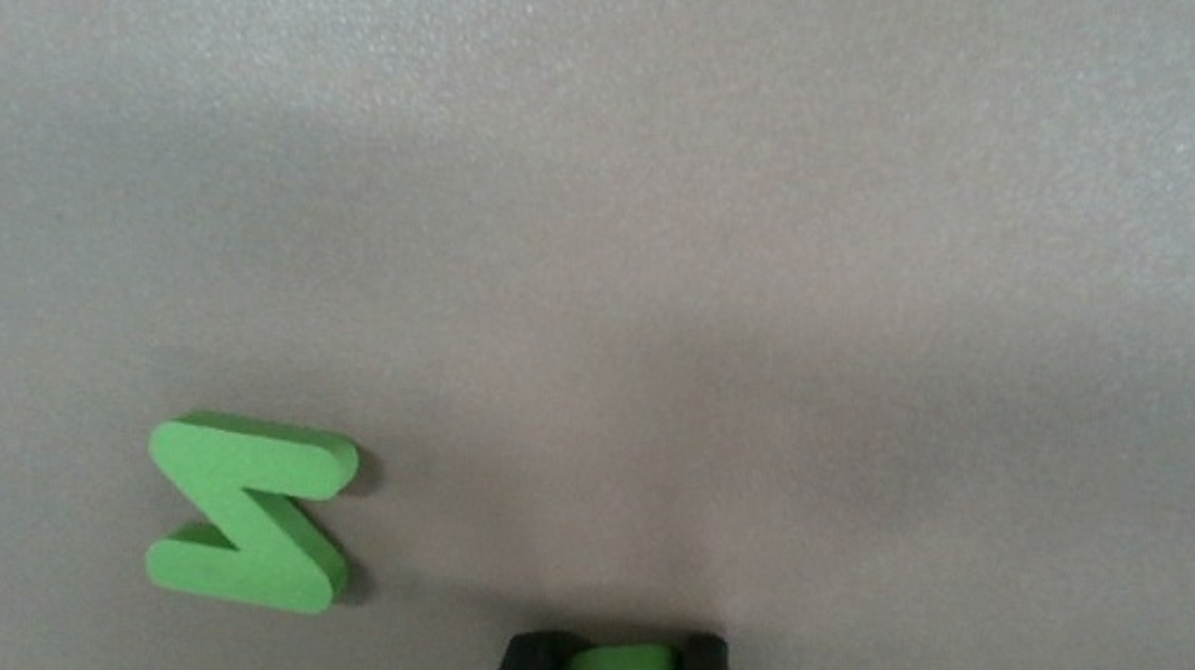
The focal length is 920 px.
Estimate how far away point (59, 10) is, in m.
0.140
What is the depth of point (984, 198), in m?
0.138
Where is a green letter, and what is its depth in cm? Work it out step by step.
Location: (259, 555)
Edge pixels: (236, 600), (261, 421)
Apparent size = √((261 − 236)² + (600 − 421)²) = 181 px
Real size ≈ 3.0 cm
Depth = focal length × real size ÷ apparent size = 920 × 3.0 ÷ 181 = 15.2 cm
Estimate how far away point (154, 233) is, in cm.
14.6
